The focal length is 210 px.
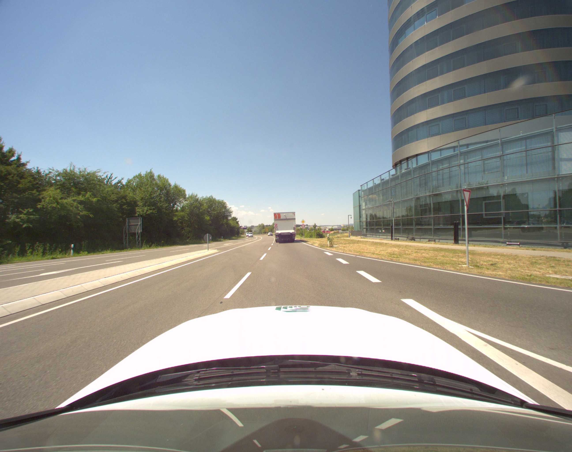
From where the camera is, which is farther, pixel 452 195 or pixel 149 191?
pixel 149 191

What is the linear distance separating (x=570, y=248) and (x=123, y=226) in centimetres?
4446

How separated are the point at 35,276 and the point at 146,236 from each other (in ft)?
101

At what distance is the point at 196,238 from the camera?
48.6 meters

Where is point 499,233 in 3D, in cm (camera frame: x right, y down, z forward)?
(1688, 73, 1724)

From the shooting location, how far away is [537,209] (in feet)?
49.5

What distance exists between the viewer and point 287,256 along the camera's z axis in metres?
11.4

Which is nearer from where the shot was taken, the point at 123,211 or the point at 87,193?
the point at 87,193

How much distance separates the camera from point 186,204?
4407cm

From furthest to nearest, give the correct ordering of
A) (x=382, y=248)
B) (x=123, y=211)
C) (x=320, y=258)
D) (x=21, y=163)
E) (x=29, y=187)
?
1. (x=123, y=211)
2. (x=21, y=163)
3. (x=29, y=187)
4. (x=382, y=248)
5. (x=320, y=258)

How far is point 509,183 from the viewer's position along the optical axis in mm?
16311

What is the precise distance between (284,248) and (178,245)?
77.4 ft

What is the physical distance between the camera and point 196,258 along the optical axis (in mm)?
11612

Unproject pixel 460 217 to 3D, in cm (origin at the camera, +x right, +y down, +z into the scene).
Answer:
(1515, -68, 1906)

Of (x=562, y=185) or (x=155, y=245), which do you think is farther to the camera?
(x=155, y=245)

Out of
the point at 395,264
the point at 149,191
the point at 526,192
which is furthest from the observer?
the point at 149,191

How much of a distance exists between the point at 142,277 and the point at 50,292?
7.69ft

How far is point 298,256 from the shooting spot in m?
11.5

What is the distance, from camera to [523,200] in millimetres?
16262

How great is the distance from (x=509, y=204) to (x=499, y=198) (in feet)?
3.01

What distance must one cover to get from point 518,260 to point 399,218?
1807cm

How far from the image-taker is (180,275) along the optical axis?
7151 millimetres

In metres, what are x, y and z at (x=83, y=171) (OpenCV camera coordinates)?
(-23.54, -5.97, 24.41)
